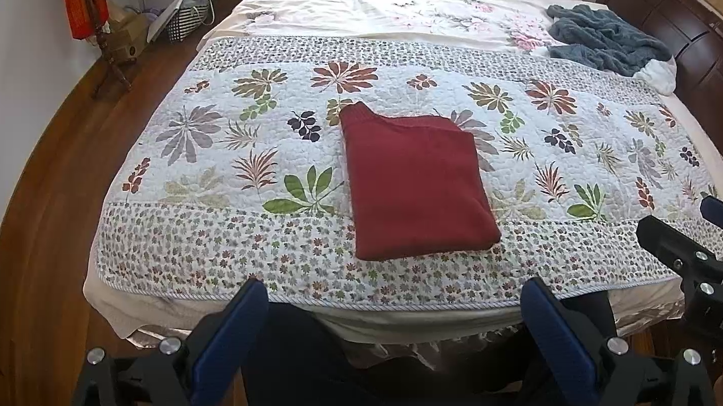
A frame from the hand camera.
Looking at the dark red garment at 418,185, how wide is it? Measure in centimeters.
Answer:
The dark red garment at 418,185 has a width of 23.2 centimeters.
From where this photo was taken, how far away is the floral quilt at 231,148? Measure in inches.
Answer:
The floral quilt at 231,148 has a depth from the camera of 21.4 inches.
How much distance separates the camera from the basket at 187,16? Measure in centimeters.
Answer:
In this image, the depth of the basket at 187,16 is roughly 154.9 centimeters.
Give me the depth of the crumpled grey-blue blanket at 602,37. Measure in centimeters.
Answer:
The crumpled grey-blue blanket at 602,37 sits 98.8 centimeters from the camera.
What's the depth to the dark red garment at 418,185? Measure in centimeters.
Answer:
The camera sees the dark red garment at 418,185 at a depth of 51.1 centimeters.
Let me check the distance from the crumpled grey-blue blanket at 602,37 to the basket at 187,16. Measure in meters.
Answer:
As the crow flies, the crumpled grey-blue blanket at 602,37 to the basket at 187,16 is 2.504 meters.
